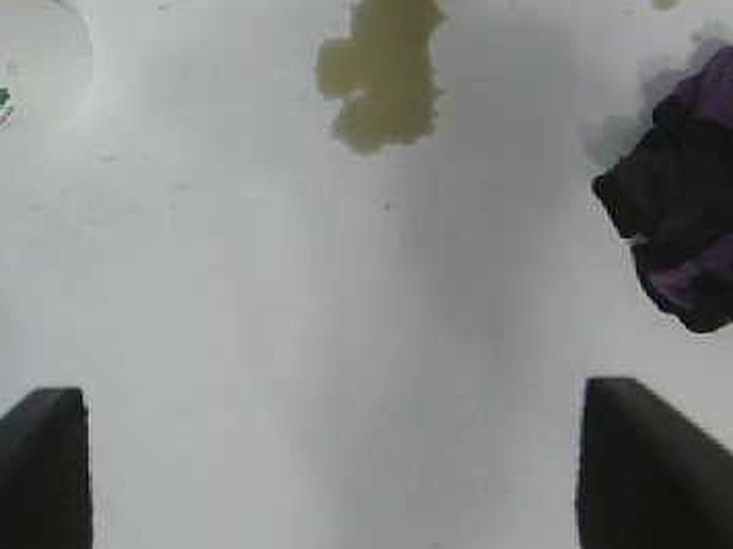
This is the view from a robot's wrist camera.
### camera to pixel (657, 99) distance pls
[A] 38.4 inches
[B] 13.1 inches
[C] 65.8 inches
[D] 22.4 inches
B

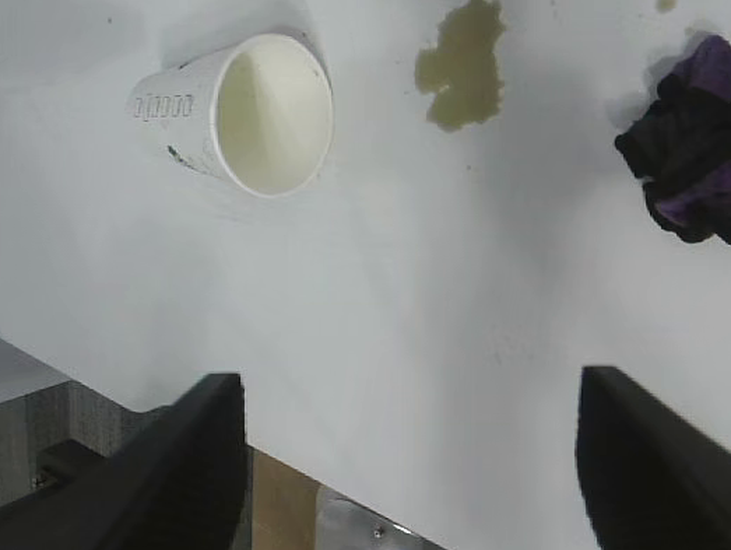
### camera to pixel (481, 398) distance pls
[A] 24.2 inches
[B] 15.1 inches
B

